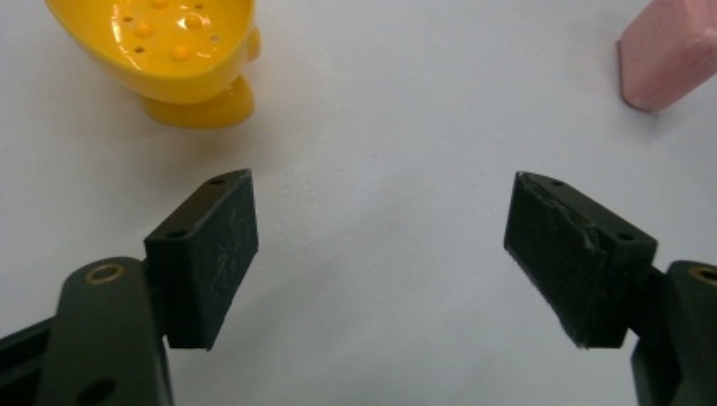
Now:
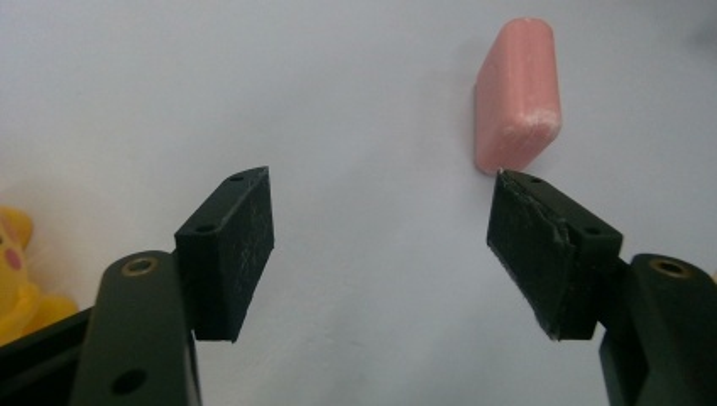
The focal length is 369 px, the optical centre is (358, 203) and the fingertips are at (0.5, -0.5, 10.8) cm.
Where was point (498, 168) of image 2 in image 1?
[654, 96]
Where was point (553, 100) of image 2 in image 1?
out of view
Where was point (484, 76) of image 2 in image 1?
[642, 23]
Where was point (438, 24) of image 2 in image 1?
out of view
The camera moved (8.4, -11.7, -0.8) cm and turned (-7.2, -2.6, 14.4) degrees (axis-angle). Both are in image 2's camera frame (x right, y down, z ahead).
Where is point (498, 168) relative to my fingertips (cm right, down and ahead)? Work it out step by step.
Same point in image 1: (654, 96)
Lens distortion: small
Corrected for the turn = (654, 96) rotated by (7.2, 2.6, -14.4) degrees = (656, -43)
Shift in y = -43 − 168 = -211 px
Pixels from centre = -43 − 203 = -246 px
Depth = (focal length × move down − pixels from centre × move ahead) ÷ shift = (369 × (-11.7) − (-246) × (-0.8)) ÷ (-211) = (-4317.3 − 196.8) ÷ (-211) = -4514.1 ÷ (-211) = 21.4 cm
Right of the camera = (x − centre x) × depth ÷ focal length = (498 − 358) × 21.4 ÷ 369 = 8.1 cm
Down from the camera = (y − centre y) × depth ÷ focal length = (168 − 203) × 21.4 ÷ 369 = -2.0 cm
From the fingertips = (right, down, depth) − fingertips = (8.1, -2.0, 21.4) − (0.5, -0.5, 10.8) = (7.6, -1.5, 10.6) cm
Between the fingers? no
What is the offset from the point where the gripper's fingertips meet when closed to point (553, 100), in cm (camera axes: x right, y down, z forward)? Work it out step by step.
Same point in image 1: out of view, so can't triangulate
Depth by eye ≈ 18.2 cm
Right of the camera = (x − centre x) × depth ÷ focal length = (553 − 358) × 18.2 ÷ 369 = 9.6 cm
Down from the camera = (y − centre y) × depth ÷ focal length = (100 − 203) × 18.2 ÷ 369 = -5.1 cm
From the fingertips = (right, down, depth) − fingertips = (9.6, -5.1, 18.2) − (0.5, -0.5, 10.8) = (9.1, -4.6, 7.4) cm
Between the fingers? no
